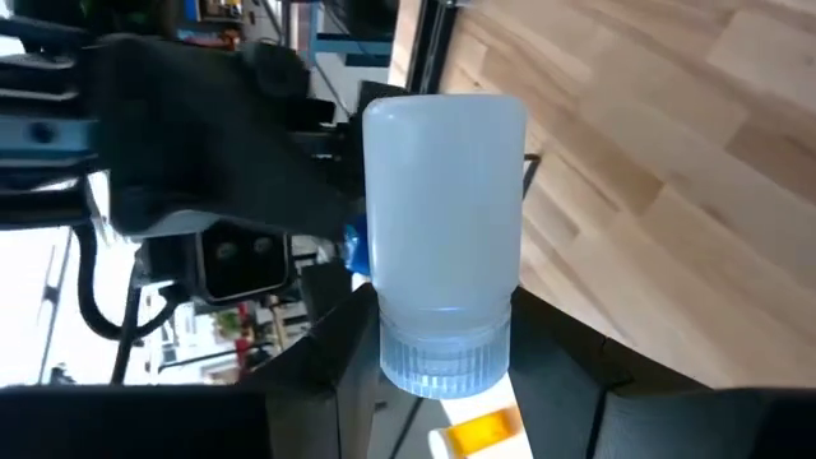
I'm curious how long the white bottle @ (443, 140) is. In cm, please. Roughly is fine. 7 cm
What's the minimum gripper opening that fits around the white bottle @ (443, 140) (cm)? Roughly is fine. 3 cm
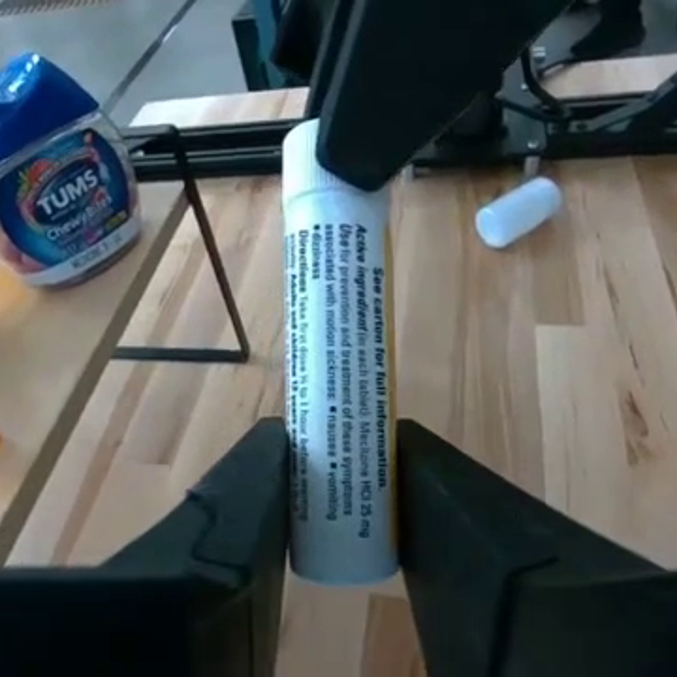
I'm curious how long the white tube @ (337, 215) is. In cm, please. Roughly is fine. 7 cm
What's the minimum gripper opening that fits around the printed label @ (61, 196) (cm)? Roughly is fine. 6 cm
